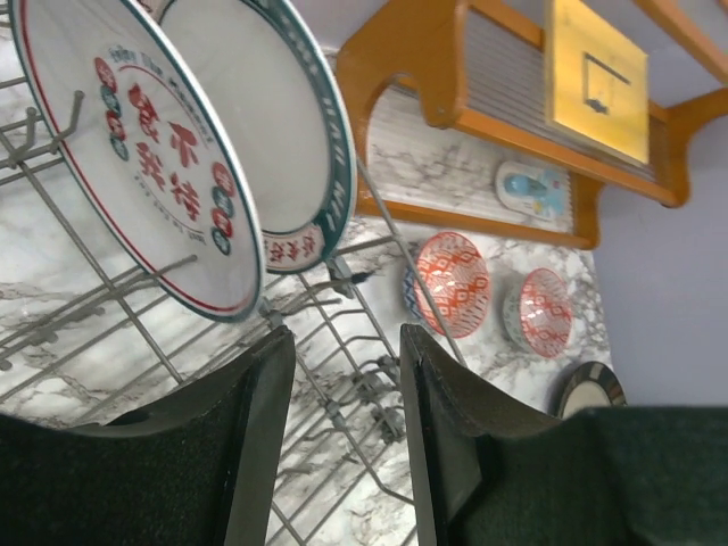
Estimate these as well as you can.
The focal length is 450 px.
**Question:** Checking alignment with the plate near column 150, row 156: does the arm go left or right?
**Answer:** Left

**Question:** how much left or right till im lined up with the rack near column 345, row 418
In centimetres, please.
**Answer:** Left: 1.5 cm

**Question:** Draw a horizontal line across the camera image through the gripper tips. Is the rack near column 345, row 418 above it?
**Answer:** No

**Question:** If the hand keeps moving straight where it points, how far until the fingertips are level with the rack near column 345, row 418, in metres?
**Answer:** Approximately 0.100 m

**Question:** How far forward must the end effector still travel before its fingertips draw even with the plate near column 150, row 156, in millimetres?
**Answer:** Approximately 127 mm

